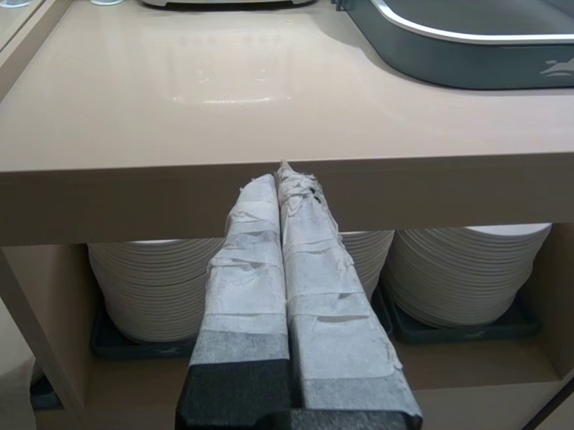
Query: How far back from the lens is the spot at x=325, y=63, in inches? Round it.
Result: about 22 inches
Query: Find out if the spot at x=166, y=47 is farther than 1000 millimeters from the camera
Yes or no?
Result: no
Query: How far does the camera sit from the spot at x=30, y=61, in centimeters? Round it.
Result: about 53 centimeters
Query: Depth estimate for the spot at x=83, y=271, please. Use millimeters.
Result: about 701 millimeters
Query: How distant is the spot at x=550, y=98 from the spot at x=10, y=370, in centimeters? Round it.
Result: about 81 centimeters
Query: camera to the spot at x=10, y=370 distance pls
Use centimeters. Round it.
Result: about 64 centimeters
